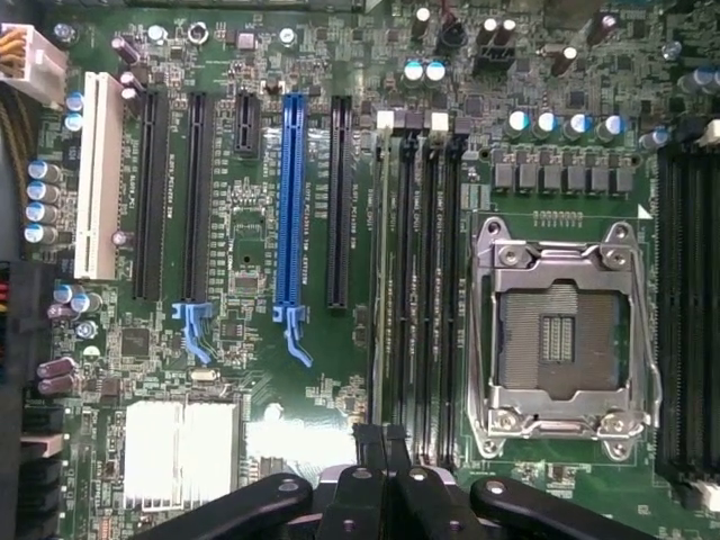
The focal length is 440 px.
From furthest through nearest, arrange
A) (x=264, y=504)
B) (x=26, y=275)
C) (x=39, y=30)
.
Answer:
(x=39, y=30) → (x=26, y=275) → (x=264, y=504)

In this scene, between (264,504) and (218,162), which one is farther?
(218,162)

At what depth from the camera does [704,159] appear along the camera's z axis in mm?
188

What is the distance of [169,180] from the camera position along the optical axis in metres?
0.192

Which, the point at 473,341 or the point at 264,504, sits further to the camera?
the point at 473,341

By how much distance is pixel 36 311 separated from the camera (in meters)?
0.178

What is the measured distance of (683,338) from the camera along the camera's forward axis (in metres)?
0.189

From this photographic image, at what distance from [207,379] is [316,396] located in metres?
0.047

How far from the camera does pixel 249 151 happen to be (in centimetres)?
18.6

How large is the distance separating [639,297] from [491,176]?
82 millimetres

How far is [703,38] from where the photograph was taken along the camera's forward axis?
0.196m

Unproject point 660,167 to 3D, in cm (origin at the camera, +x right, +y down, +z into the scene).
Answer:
(13.2, -4.7, 19.1)

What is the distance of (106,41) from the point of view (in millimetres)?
196

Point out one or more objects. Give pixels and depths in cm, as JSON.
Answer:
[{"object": "CPU socket", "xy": [557, 338], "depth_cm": 18.9}, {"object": "ram", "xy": [379, 270], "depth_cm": 19.1}]

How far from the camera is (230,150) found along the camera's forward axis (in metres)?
0.194

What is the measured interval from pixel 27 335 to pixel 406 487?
0.166 m

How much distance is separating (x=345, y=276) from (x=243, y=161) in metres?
0.068

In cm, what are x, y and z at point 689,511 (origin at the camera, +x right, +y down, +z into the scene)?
(14.1, 10.1, 18.8)
